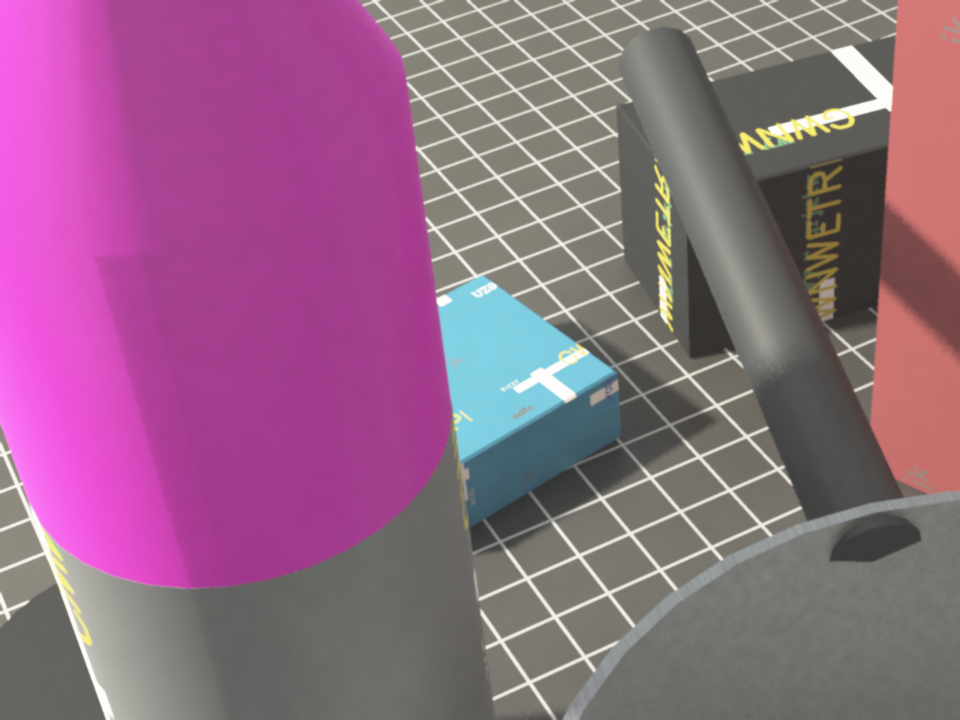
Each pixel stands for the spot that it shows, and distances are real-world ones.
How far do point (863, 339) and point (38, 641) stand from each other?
0.289 metres

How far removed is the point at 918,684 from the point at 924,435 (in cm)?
12.8

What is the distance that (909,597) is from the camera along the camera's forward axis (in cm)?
40.1

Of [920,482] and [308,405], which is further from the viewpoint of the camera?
[920,482]

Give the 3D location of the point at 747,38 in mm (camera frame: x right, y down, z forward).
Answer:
(116, -139, 765)

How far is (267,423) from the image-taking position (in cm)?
30.7

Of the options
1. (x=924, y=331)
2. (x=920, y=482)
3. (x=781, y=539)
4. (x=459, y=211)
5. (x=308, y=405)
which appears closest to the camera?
(x=308, y=405)

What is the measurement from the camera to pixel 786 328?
418mm

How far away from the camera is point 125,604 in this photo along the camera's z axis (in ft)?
1.109

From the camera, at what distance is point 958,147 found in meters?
0.464

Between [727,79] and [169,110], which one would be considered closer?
[169,110]

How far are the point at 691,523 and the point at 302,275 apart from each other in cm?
27.7

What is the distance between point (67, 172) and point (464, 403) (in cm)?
28.6

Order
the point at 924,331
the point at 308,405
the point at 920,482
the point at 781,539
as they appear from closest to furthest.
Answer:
the point at 308,405, the point at 781,539, the point at 924,331, the point at 920,482

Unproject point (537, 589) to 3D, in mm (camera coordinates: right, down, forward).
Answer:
(17, 69, 530)

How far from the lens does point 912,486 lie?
0.547 m

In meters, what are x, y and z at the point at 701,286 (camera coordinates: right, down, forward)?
(0.073, -0.024, 0.586)

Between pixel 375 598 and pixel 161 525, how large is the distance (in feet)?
0.159

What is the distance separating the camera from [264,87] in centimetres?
28.1

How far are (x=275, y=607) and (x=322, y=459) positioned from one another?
35mm

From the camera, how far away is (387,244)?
30.7cm

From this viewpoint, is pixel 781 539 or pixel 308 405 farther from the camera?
pixel 781 539

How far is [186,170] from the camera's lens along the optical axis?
0.278 m
